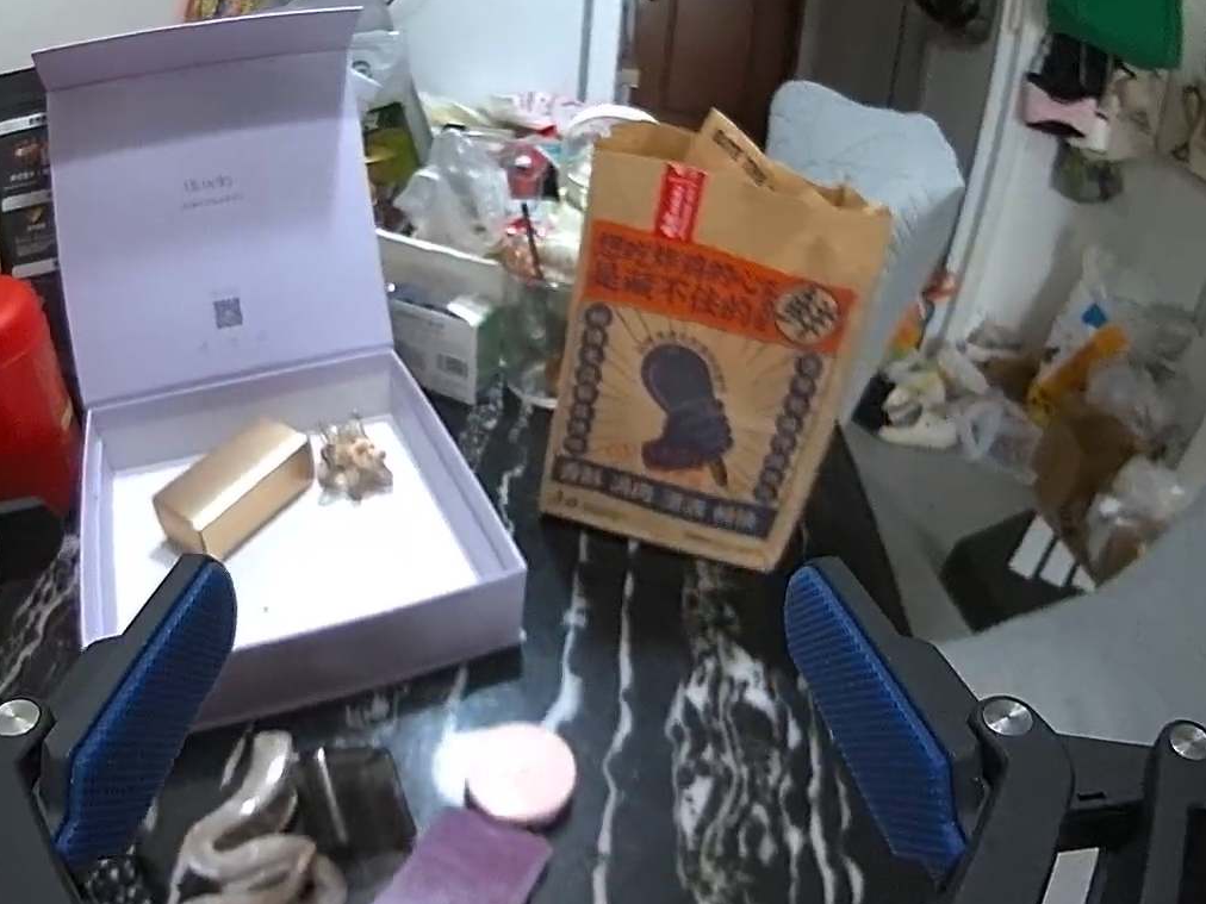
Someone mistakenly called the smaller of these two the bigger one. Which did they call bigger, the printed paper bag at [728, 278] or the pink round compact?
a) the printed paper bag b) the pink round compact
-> b) the pink round compact
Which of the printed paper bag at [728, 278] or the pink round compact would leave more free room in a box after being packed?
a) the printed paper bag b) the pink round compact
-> b) the pink round compact
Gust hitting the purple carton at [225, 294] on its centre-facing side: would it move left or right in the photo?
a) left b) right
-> a) left
